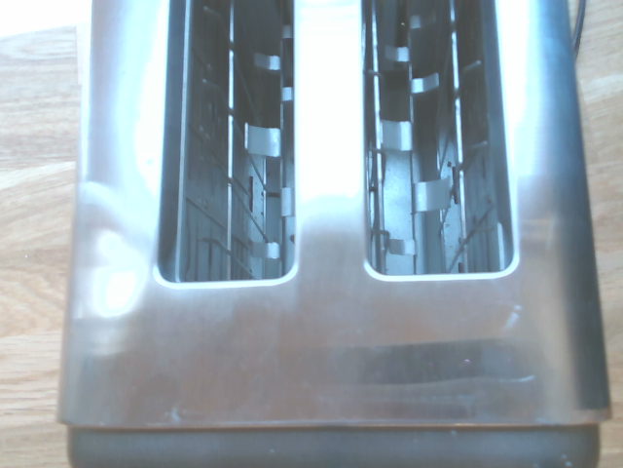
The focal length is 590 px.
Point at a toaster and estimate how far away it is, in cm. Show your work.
Position in the image: (322, 340)
Edges: (74, 233), (592, 233)
Size in the image = 592 − 74 = 518 px
Real size ≈ 13.9 cm
Depth = focal length × real size ÷ size in the image = 590 × 13.9 ÷ 518 = 15.8 cm
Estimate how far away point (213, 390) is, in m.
0.149
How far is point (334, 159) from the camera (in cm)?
16.0
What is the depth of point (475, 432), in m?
0.144
